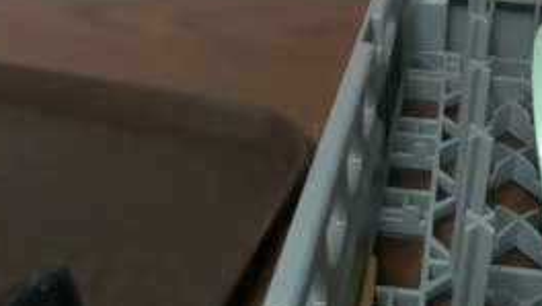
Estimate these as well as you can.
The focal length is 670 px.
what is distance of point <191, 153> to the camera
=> 40.8 centimeters
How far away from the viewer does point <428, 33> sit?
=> 43.0 centimeters
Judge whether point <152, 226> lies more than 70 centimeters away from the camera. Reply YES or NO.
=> NO
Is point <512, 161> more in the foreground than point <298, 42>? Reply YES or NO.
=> YES
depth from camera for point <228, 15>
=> 55.0 centimeters
